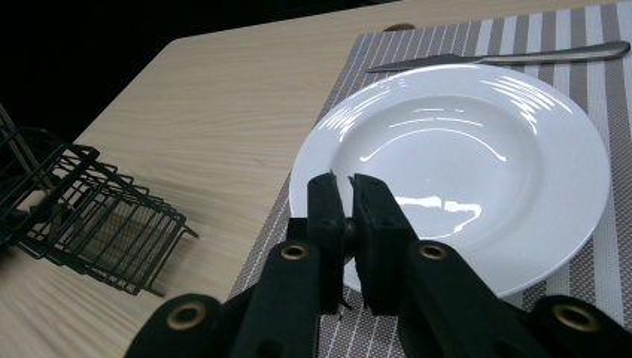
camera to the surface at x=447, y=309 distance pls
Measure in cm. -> 5.3 cm
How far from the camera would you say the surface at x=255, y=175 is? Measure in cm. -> 35.2 cm
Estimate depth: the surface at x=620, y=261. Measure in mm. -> 189 mm
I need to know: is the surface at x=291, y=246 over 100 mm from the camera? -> No
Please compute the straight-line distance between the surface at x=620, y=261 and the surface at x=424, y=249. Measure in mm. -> 197 mm
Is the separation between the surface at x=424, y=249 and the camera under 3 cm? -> No
